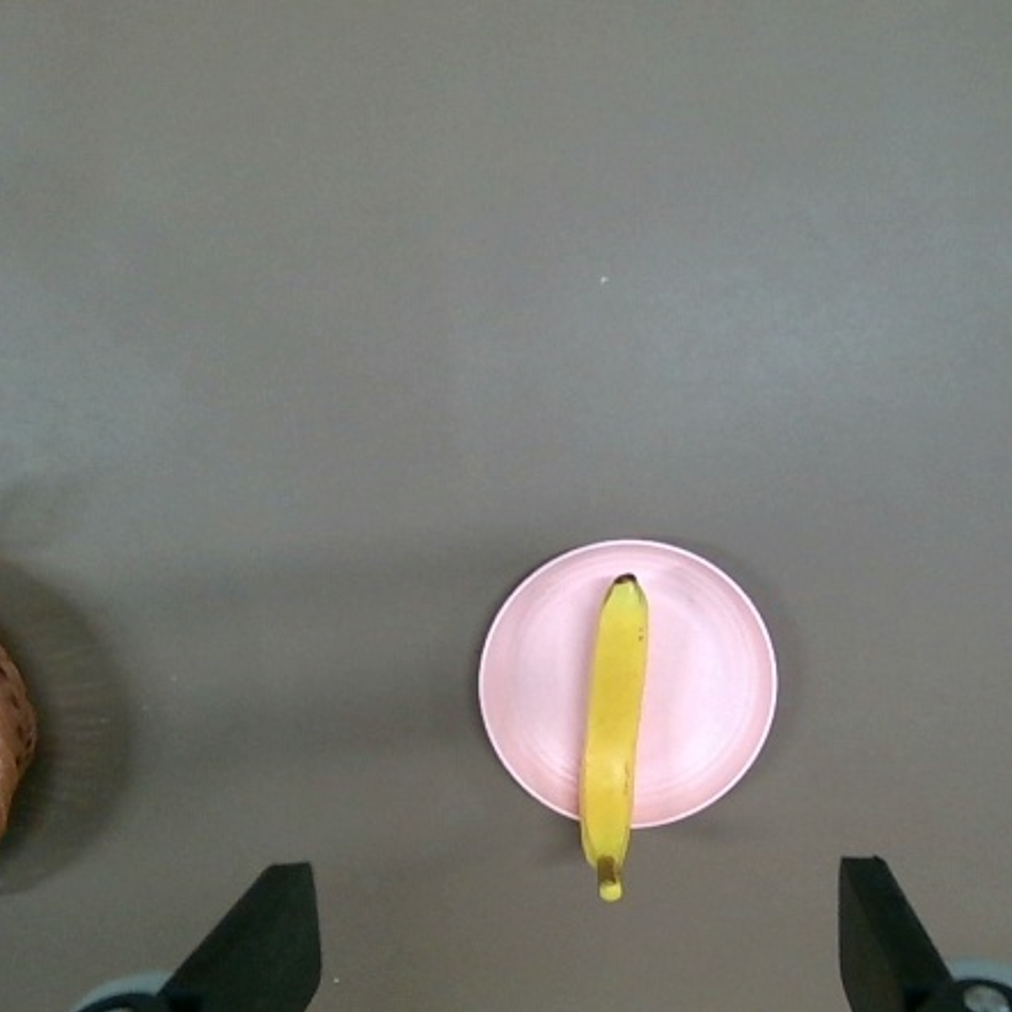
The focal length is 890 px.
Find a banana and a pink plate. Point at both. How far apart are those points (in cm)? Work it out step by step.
Banana: at (619, 665), depth: about 57.3 cm
Pink plate: at (710, 653), depth: about 60.0 cm
Gap in the image plane: about 6.1 cm
Depth gap = 60.0 - 57.3 = 2.7 cm
Total distance = sqrt(gap in the image plane^2 + depth gap^2) = sqrt(6.1^2 + 2.7^2) = 6.7 cm
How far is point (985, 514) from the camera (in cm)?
60.1
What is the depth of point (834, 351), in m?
0.586
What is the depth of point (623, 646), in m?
0.572
